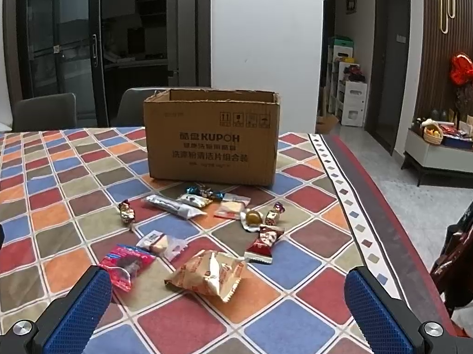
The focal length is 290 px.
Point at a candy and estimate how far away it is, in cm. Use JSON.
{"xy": [209, 273], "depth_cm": 27.6}
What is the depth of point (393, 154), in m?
2.55
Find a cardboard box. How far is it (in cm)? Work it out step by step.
Position in the image: (219, 136)
Edges: (146, 132), (277, 139)
Apparent size = √((277 − 146)² + (139 − 132)²) = 131 px
Actual size ≈ 22.7 cm
Distance = focal length × actual size ÷ apparent size = 290 × 22.7 ÷ 131 = 50.3 cm
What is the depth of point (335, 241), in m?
0.37
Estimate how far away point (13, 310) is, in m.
0.24
